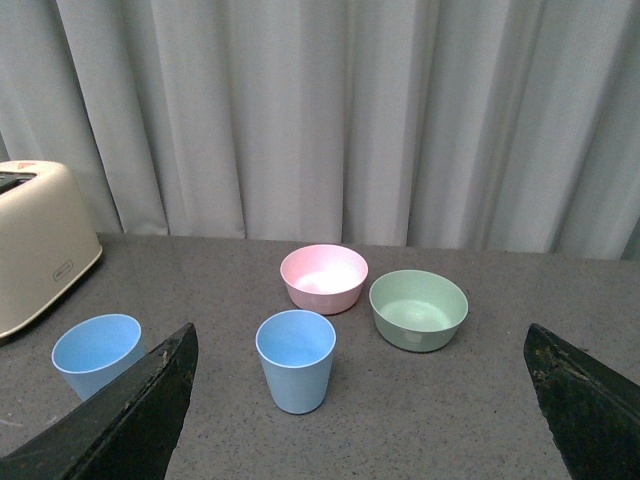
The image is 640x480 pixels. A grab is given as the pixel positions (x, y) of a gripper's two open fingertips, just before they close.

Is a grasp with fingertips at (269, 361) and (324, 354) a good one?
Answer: No

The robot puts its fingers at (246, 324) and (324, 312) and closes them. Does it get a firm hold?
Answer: No

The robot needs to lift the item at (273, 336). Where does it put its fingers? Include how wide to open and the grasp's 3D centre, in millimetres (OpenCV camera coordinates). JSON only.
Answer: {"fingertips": [[251, 360], [342, 355]], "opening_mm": 90, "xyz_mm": [-23, 112, 394]}

